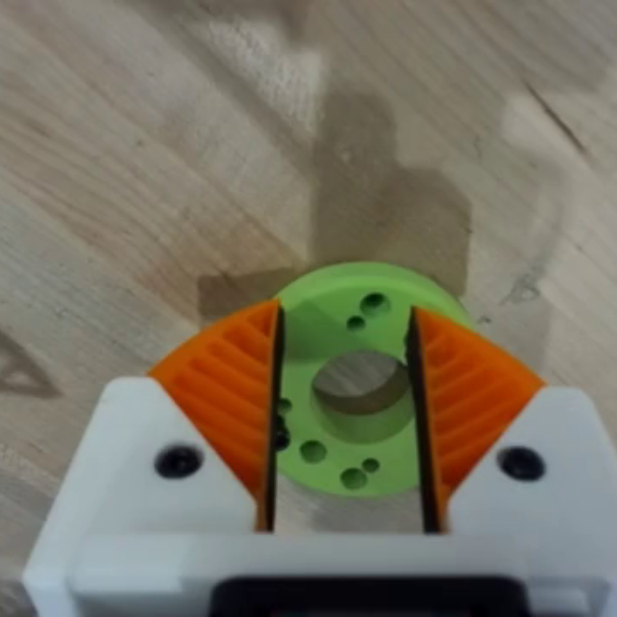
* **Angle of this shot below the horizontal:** 67 deg
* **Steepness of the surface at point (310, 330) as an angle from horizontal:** 2 deg
